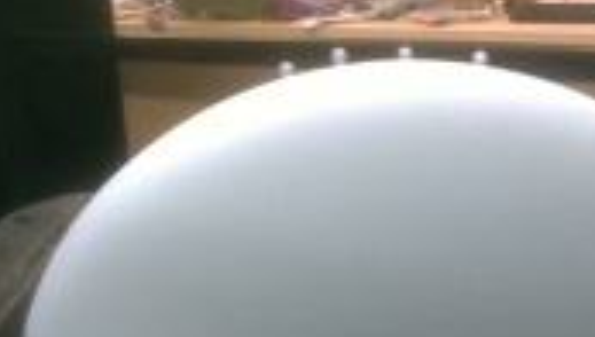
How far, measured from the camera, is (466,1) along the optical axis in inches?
65.10

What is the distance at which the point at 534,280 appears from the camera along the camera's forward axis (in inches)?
2.56

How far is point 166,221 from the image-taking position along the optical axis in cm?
6.9

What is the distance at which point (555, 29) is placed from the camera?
4.579 ft

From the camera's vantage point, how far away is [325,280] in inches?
2.58

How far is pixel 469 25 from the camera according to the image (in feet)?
4.833

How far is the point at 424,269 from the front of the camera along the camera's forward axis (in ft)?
0.214

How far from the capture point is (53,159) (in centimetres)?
136.6

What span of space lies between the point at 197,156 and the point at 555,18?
5.082 ft

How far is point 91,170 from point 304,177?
1.348 m

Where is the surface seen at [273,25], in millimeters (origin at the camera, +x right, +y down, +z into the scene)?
(-47, -278, 1469)

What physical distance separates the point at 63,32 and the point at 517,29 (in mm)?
820

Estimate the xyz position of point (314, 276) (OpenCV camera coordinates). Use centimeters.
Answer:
(0.2, 1.0, 6.6)

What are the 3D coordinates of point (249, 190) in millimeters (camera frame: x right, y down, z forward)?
(-4, 2, 68)

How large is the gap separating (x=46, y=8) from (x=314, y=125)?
4.301ft

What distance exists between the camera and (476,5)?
5.247 ft

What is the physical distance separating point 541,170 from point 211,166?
3.0 cm

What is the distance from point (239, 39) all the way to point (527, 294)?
1119mm
